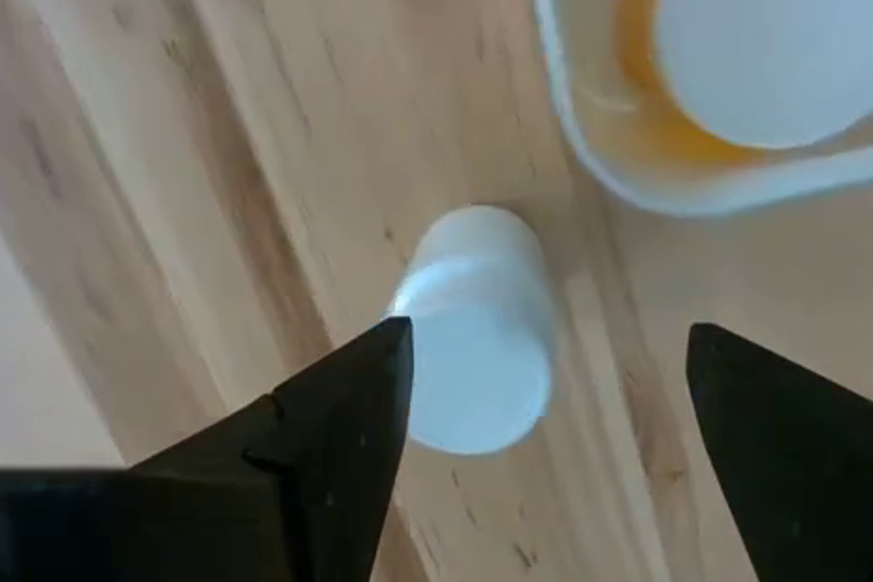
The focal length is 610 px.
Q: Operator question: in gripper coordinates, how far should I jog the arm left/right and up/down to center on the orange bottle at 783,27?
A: 1.5 in right / 2.2 in up.
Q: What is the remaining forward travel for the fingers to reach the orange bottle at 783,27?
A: 0.6 in.
